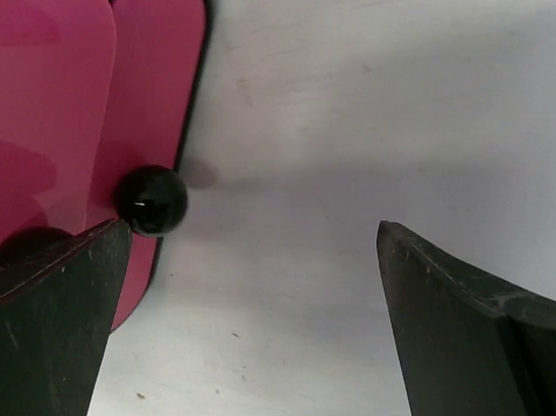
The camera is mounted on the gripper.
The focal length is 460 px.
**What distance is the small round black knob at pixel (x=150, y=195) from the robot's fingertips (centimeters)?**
5.8

